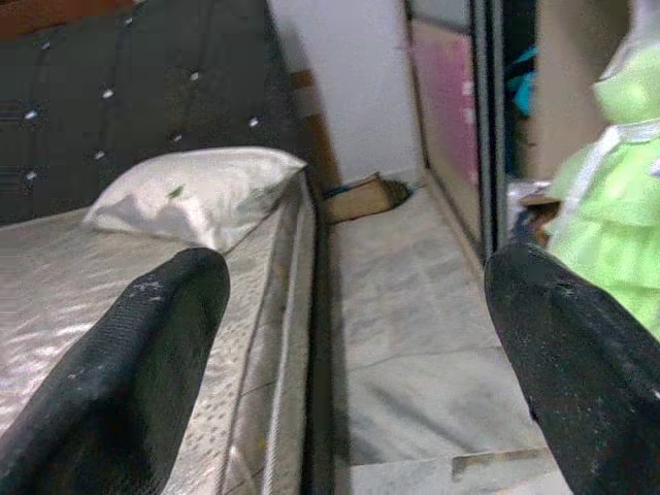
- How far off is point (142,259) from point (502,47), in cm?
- The distance is about 92.6 centimetres.
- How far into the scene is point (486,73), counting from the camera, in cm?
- I'd say 88.1 centimetres.
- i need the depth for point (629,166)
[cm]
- It's roughly 61.3 centimetres from the lens.
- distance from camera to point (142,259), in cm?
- Depth: 102.2 centimetres.
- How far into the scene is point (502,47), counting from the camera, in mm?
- The depth is 851 millimetres.
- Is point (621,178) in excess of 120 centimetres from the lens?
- no
